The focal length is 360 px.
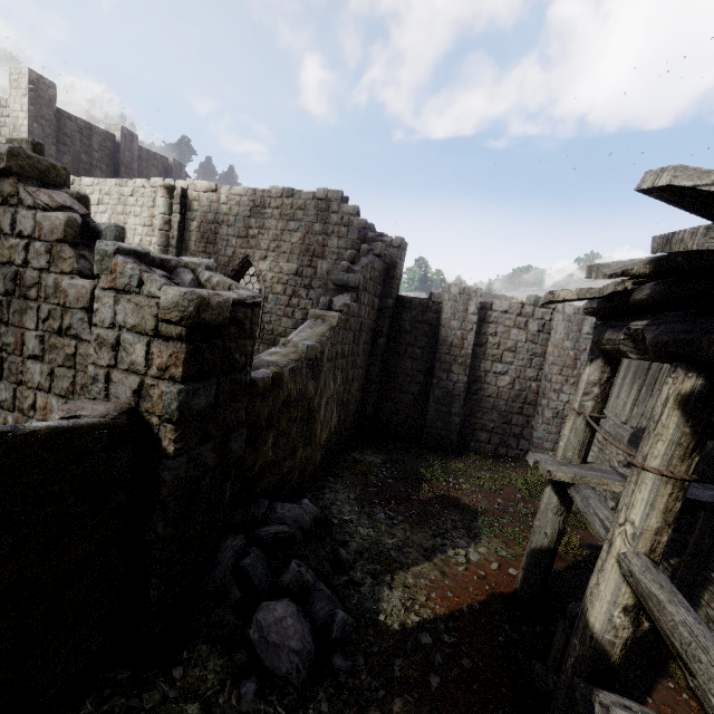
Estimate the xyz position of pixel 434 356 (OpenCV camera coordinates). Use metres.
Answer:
(3.07, -0.02, 14.12)

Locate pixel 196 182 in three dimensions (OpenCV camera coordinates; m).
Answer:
(-6.76, -7.37, 15.08)

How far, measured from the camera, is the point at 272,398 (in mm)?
6570

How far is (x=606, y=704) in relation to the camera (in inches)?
121

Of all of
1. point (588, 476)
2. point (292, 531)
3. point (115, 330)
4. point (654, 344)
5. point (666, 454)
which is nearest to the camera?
point (666, 454)

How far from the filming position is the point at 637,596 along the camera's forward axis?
3.12m

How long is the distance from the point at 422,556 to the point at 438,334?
849 cm

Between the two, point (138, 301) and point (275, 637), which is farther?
point (275, 637)

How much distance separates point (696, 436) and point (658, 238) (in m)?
2.11

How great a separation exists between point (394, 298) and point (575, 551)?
30.4ft

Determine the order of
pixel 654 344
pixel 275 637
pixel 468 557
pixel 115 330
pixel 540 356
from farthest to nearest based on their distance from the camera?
pixel 540 356
pixel 468 557
pixel 275 637
pixel 115 330
pixel 654 344

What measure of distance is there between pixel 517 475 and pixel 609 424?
3901 millimetres

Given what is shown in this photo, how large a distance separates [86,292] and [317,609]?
5.31 meters

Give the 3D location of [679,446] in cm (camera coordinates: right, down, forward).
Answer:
(291, 81, 321)

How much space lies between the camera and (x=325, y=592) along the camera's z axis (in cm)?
536

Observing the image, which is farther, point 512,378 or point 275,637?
point 512,378

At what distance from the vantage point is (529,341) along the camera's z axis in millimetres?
13852

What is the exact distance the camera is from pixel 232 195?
1478 cm

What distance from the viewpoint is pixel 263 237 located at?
1445 centimetres

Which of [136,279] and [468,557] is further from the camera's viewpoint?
[468,557]

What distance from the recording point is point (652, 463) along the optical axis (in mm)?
3338

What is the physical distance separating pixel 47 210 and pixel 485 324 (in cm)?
1291

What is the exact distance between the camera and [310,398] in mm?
8492
